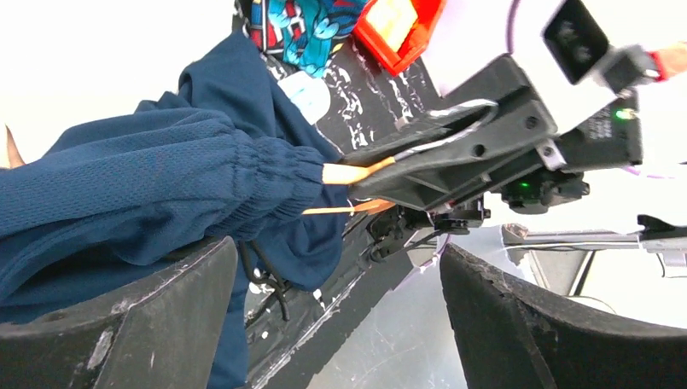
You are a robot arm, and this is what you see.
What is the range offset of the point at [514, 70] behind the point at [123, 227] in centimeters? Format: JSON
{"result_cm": 7.6}
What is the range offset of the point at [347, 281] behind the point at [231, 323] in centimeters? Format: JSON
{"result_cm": 14.5}
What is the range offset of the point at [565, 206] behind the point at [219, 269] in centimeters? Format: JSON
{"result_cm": 35.4}
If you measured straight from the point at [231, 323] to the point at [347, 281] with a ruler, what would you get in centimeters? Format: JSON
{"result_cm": 19.3}
